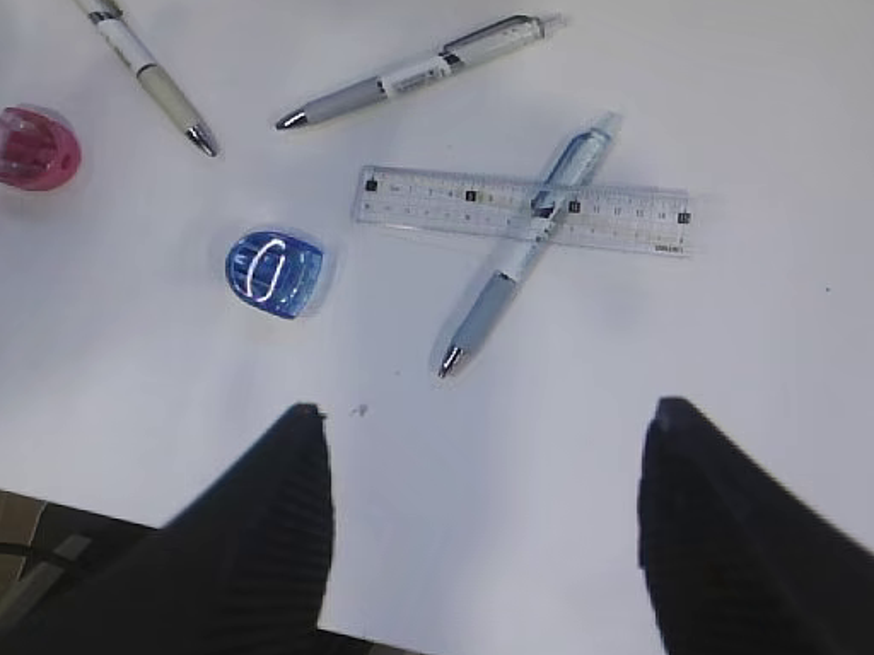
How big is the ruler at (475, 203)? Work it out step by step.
True span ≈ 16.1 cm
Opposite edges: (357, 191), (691, 225)
Span in the image = sqrt((691 - 357)^2 + (225 - 191)^2) = 336 px
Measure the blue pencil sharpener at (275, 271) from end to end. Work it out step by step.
True span ≈ 4.1 cm
Opposite edges: (230, 255), (316, 287)
Span in the image = sqrt((316 - 230)^2 + (287 - 255)^2) = 92 px
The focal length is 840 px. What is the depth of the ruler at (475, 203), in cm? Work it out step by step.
Depth = focal length * true span / span in the image = 840 * 16.1 / 336 = 40.3 cm
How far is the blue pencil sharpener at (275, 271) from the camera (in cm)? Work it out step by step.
Depth = focal length * true span / span in the image = 840 * 4.1 / 92 = 37.4 cm
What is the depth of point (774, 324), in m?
0.387
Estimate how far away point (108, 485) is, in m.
0.394
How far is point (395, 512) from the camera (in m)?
0.384
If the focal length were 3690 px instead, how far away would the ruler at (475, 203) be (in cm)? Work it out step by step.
Depth = focal length * true span / span in the image = 3690 * 16.1 / 336 = 176.8 cm
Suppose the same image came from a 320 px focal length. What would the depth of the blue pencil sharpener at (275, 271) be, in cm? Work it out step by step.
Depth = focal length * true span / span in the image = 320 * 4.1 / 92 = 14.3 cm
